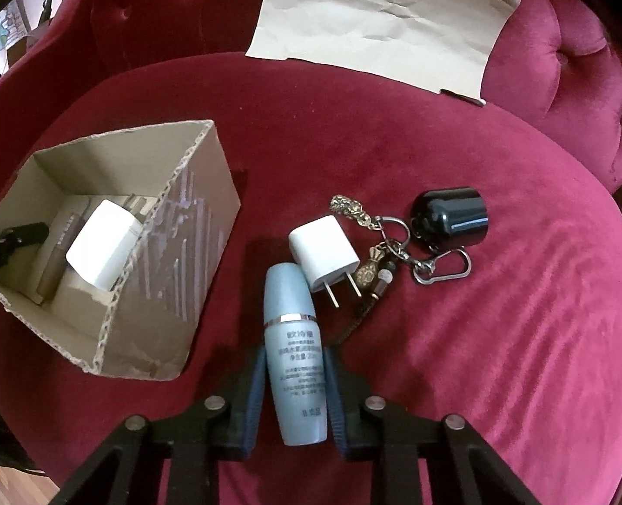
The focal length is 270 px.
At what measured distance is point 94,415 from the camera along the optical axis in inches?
4.15

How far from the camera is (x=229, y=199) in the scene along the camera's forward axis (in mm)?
151

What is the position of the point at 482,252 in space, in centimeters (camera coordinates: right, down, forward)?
(12.1, -0.4, 16.1)

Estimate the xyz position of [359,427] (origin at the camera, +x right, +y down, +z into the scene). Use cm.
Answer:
(1.5, 5.1, 6.7)

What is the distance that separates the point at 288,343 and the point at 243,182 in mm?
119

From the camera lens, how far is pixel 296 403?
9.9cm

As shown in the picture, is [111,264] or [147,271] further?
[111,264]

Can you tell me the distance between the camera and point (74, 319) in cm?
12.9

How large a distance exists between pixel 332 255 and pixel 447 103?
254 mm

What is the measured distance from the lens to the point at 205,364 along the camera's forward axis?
0.419ft

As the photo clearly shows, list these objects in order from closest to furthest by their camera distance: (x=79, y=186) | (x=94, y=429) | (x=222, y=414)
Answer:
(x=222, y=414) < (x=94, y=429) < (x=79, y=186)

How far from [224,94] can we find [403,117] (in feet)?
0.59

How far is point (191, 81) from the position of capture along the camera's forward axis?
25.7 cm

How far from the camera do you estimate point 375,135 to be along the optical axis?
20.4 cm

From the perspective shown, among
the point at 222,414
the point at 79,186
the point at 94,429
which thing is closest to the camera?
the point at 222,414

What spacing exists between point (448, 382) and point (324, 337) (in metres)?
0.08

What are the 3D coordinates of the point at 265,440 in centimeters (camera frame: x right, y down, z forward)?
(-2.3, 9.6, 11.2)

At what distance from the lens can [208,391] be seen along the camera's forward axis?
122mm

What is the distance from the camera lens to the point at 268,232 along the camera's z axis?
0.534 feet

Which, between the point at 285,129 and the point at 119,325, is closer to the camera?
the point at 119,325

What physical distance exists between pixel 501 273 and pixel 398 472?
0.16 metres

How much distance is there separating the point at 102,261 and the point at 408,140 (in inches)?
9.57

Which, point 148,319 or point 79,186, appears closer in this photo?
point 148,319
